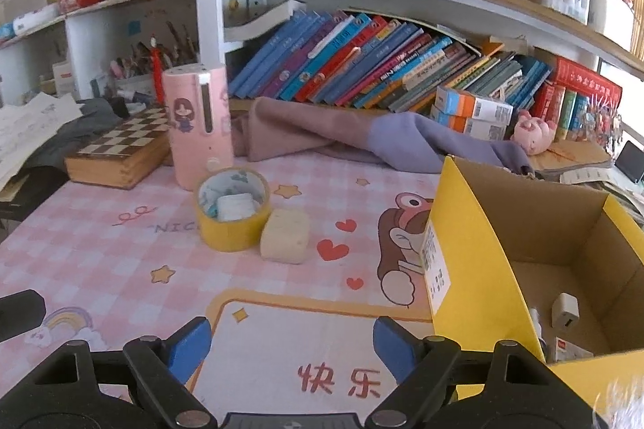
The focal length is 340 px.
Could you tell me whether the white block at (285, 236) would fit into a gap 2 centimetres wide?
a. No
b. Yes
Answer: a
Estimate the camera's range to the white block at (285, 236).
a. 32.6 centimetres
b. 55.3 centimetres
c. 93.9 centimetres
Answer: a
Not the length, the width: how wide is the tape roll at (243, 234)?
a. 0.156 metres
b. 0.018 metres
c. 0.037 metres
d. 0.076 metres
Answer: d
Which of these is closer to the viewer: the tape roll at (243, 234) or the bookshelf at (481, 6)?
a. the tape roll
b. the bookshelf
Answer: a
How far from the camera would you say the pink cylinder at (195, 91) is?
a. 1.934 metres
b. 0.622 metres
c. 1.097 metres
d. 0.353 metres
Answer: d
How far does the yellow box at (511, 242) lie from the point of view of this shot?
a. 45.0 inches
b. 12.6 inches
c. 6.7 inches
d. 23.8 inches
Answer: b
